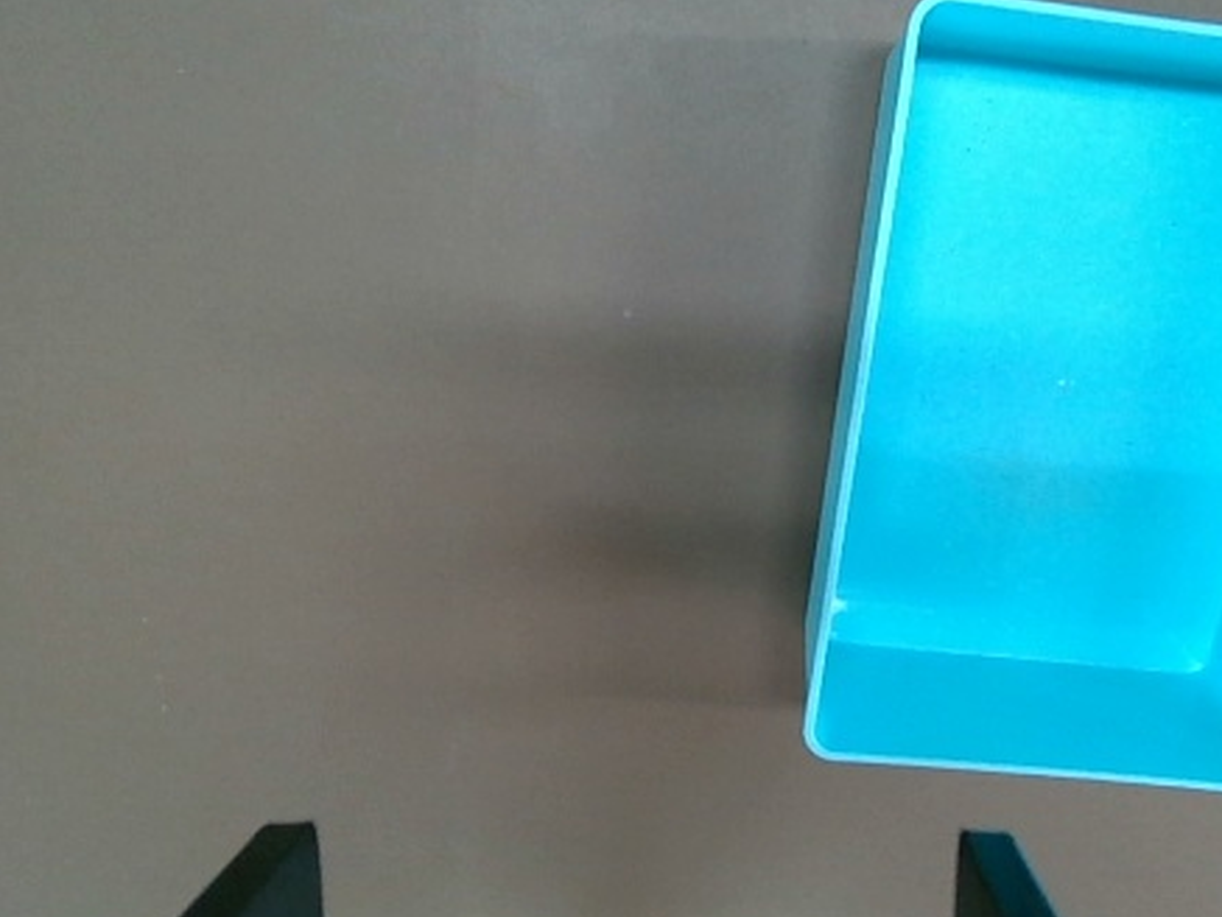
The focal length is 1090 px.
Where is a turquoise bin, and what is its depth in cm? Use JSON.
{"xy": [1133, 392], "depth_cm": 53.8}
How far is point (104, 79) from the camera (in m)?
0.49
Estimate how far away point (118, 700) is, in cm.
57.9
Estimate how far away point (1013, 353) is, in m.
0.53
